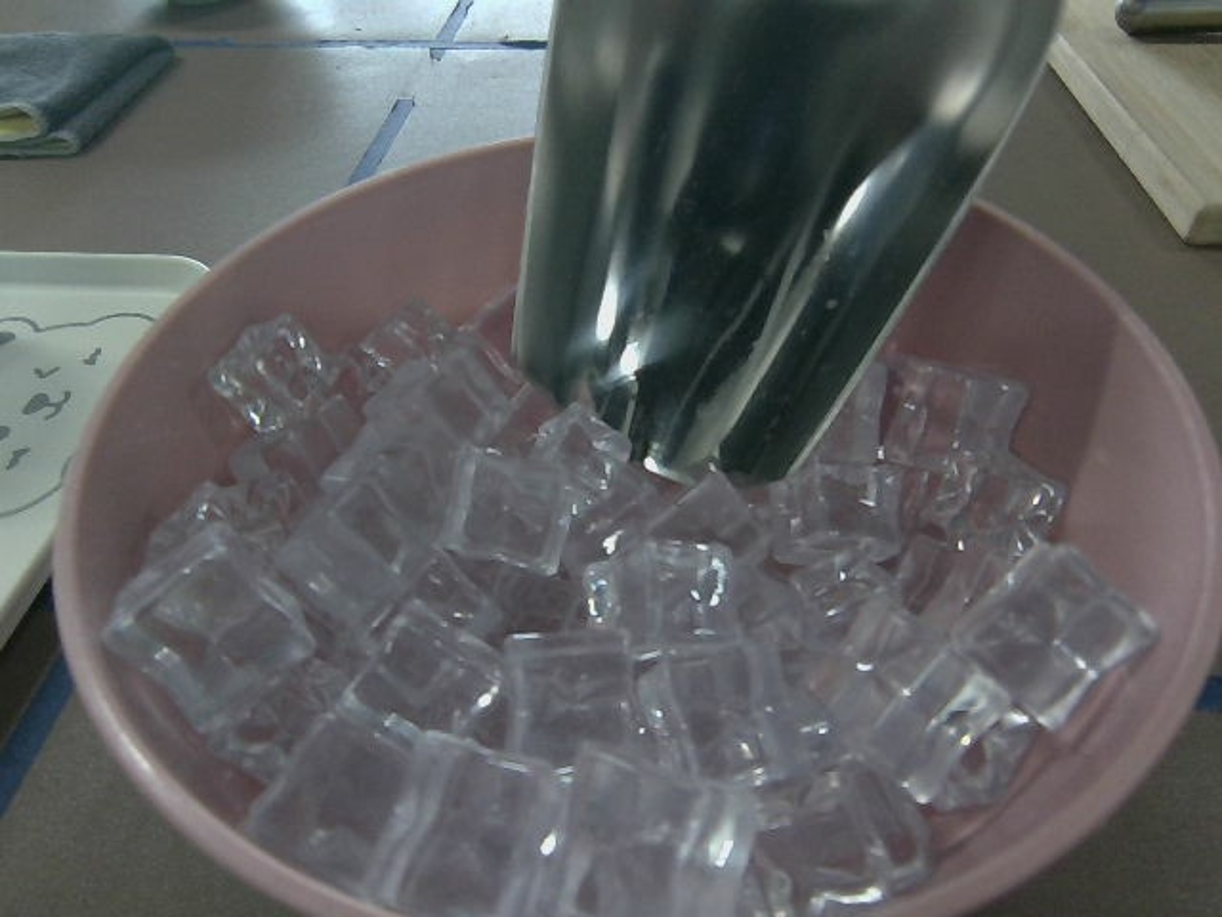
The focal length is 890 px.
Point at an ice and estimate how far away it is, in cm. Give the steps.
Location: (1051, 629)
Edges: (1003, 682), (1104, 581)
Size in the image = sqrt((1104 - 1003)**2 + (682 - 581)**2) = 143 px
Real size ~ 2.4 cm
Distance = focal length * real size / size in the image = 890 * 2.4 / 143 = 14.9 cm
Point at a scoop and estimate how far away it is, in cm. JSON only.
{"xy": [753, 176], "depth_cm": 17.3}
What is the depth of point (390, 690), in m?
0.161
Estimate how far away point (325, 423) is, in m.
0.205
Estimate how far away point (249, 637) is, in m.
0.148
